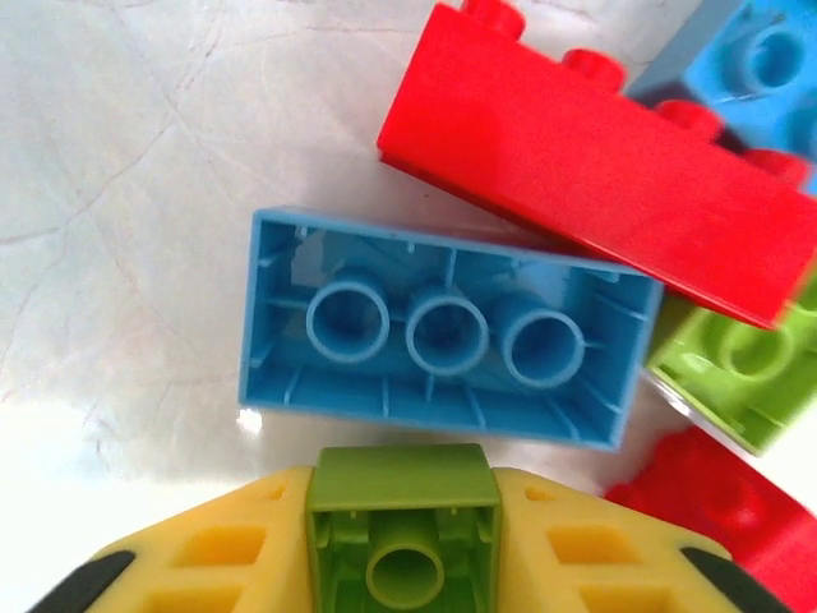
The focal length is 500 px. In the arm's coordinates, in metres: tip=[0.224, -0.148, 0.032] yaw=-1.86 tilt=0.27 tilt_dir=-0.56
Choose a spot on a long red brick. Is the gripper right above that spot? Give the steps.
Long red brick: pixel (600, 158)
Where the gripper would land: (405, 497)
Error right in the picture ≈ 0.025 m
Error up in the picture ≈ 0.059 m
Picture right, in the arm's axes = (cos(yaw), sin(yaw)) = (cos(-1.86), sin(-1.86)) = (-0.285, -0.958)
Picture up, in the arm's axes = (-sin(yaw), cos(yaw)) = (0.958, -0.285)
Move = error right · picture right + error up · picture up = 0.025 · (-0.285, -0.958) + 0.059 · (0.958, -0.285) = (0.049, -0.041) m
Target = tip + move = (0.224, -0.148) + (0.049, -0.041) = (0.273, -0.189) m
Length of the move = √(0.049² + (-0.041)²) = 0.064 m
Lined up (within 0.02 m)? 0.064 ≥ 0.02, so no
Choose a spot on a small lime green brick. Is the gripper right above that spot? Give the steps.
Small lime green brick: pixel (402, 512)
Where the gripper would land: (405, 497)
Error right in the picture ≈ -0.001 m
Error up in the picture ≈ 0.003 m
Picture right, in the arm's axes = (cos(yaw), sin(yaw)) = (cos(-1.86), sin(-1.86)) = (-0.285, -0.958)
Picture up, in the arm's axes = (-sin(yaw), cos(yaw)) = (0.958, -0.285)
Move = error right · picture right + error up · picture up = -0.001 · (-0.285, -0.958) + 0.003 · (0.958, -0.285) = (0.003, 0.000) m
Target = tip + move = (0.224, -0.148) + (0.003, 0.000) = (0.227, -0.148) m
Length of the move = √(0.003² + 0.000²) = 0.003 m
Lined up (within 0.02 m)? 0.003 < 0.02, so yes
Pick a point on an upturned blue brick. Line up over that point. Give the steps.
Upturned blue brick: pixel (447, 332)
Where the gripper would land: (405, 497)
Error right in the picture ≈ 0.008 m
Error up in the picture ≈ 0.032 m
Picture right, in the arm's axes = (cos(yaw), sin(yaw)) = (cos(-1.86), sin(-1.86)) = (-0.285, -0.958)
Picture up, in the arm's axes = (-sin(yaw), cos(yaw)) = (0.958, -0.285)
Move = error right · picture right + error up · picture up = 0.008 · (-0.285, -0.958) + 0.032 · (0.958, -0.285) = (0.028, -0.017) m
Target = tip + move = (0.224, -0.148) + (0.028, -0.017) = (0.252, -0.165) m
Length of the move = √(0.028² + (-0.017)²) = 0.033 m
Lined up before the move (within 0.02 m)? 0.033 ≥ 0.02, so no
